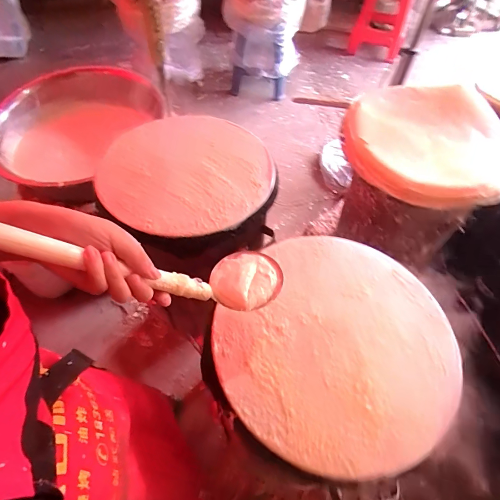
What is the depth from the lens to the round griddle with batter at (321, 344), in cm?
54.1
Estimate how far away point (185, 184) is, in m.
0.739
